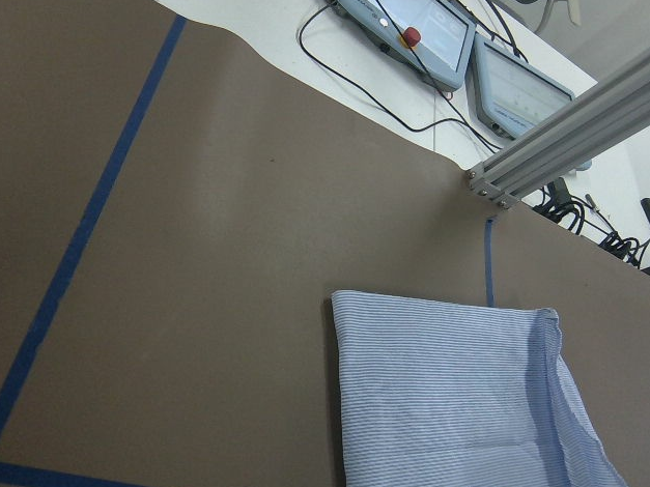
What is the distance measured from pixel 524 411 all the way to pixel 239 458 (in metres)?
0.299

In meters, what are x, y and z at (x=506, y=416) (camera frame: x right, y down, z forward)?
(0.175, 0.166, 0.462)

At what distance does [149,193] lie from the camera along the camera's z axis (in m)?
0.369

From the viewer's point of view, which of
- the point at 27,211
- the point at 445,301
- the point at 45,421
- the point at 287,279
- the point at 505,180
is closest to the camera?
the point at 45,421

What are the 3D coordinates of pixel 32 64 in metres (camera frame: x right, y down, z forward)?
(-0.220, -0.135, 0.363)

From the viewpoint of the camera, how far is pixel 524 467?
446 mm

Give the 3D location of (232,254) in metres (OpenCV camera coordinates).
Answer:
(-0.073, 0.009, 0.384)

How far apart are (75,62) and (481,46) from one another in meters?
0.771

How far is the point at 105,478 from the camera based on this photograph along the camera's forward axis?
0.920ft

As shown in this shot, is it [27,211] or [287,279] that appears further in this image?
[287,279]

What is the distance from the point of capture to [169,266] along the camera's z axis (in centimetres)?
35.3

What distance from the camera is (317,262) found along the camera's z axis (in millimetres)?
426

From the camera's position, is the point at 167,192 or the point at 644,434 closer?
the point at 167,192

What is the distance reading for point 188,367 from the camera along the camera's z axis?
331mm

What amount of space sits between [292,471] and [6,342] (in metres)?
0.202

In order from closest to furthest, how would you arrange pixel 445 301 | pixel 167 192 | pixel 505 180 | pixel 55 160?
pixel 55 160, pixel 167 192, pixel 445 301, pixel 505 180

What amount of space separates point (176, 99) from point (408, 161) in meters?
0.261

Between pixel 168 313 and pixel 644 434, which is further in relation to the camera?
pixel 644 434

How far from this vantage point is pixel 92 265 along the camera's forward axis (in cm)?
32.6

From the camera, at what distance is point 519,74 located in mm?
962

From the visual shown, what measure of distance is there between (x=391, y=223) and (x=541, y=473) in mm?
279

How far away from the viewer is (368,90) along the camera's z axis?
739 millimetres

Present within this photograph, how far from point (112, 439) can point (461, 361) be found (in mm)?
312
